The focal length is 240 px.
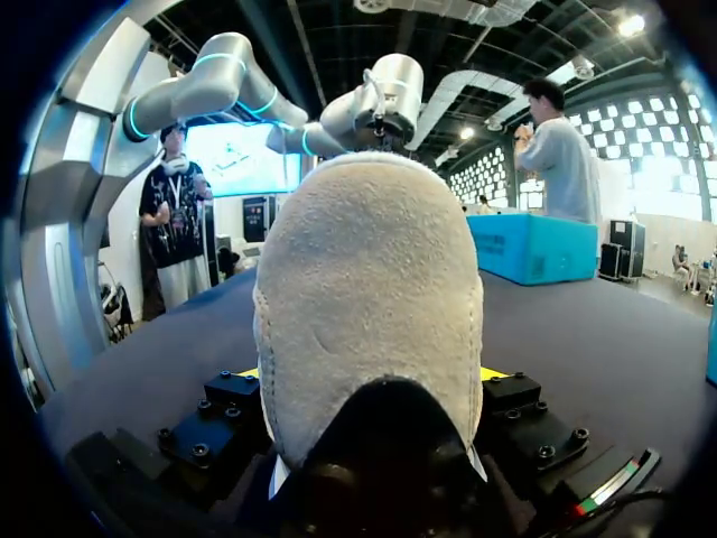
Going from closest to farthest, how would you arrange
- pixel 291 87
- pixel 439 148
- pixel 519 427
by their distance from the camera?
pixel 519 427 → pixel 291 87 → pixel 439 148

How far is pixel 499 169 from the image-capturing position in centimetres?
586.7

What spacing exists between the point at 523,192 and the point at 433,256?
7043 millimetres

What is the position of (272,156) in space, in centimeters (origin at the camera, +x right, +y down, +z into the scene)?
(-82.9, -97.4, 162.6)

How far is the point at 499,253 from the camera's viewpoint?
1.585ft

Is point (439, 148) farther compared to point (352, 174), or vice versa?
point (439, 148)

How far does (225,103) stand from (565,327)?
0.67m

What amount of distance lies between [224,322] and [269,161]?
71.36 inches

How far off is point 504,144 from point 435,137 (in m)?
2.29

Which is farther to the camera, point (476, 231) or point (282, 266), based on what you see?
point (476, 231)

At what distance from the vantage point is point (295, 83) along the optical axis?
4115 mm

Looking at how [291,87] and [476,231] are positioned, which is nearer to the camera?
[476,231]

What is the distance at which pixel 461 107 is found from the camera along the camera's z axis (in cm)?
497.1

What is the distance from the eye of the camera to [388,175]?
6.1 cm

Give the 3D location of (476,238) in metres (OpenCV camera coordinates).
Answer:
(0.273, -0.099, 0.581)

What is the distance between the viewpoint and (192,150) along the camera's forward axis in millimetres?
1324

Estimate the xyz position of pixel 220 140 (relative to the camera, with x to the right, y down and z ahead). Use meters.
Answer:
(-1.271, -1.113, 1.401)

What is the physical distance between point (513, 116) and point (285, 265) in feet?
24.34

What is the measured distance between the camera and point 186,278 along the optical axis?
1.17m

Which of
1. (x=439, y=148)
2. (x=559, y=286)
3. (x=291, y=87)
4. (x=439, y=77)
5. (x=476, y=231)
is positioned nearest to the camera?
(x=559, y=286)

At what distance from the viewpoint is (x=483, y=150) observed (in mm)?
6145

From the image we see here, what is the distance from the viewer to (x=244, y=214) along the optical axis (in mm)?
4140

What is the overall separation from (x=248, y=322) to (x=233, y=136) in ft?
6.43
